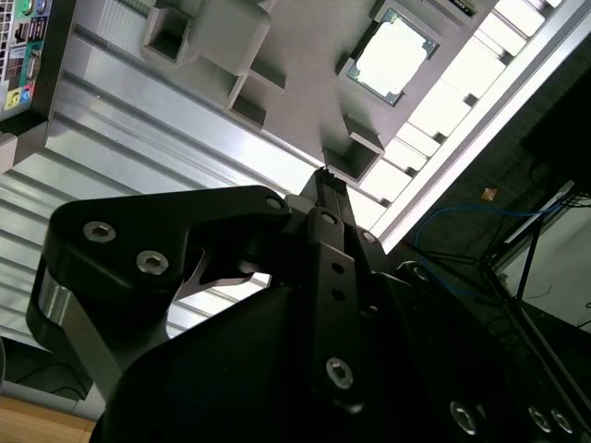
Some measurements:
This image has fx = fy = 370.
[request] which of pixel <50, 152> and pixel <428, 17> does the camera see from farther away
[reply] pixel <50, 152>
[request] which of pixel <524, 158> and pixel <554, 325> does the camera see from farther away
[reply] pixel <554, 325>
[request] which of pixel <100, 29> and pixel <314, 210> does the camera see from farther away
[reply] pixel <100, 29>
